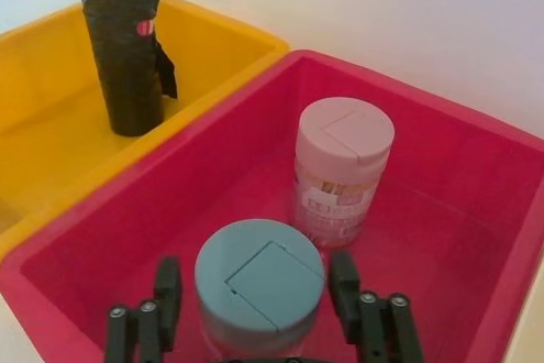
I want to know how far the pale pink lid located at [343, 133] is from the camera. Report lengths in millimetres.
217 mm.
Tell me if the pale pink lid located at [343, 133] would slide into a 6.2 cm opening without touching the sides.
Yes.
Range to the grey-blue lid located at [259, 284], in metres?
0.155 m.
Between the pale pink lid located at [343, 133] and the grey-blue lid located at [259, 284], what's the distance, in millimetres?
97 mm.
